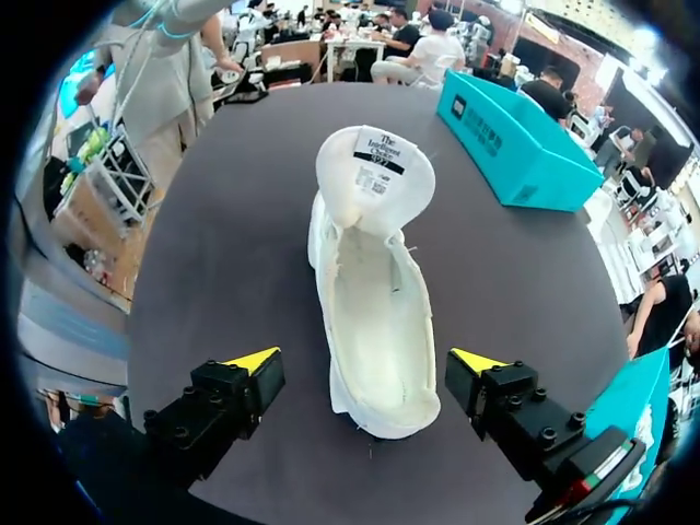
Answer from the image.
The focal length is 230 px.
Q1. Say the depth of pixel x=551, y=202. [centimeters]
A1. I'd estimate 35.4cm.

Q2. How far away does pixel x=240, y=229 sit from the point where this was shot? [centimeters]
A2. 28.8cm, roughly.

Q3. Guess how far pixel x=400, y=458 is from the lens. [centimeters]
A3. Maybe 18.2cm.

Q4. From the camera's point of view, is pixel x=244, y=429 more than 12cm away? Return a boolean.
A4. false

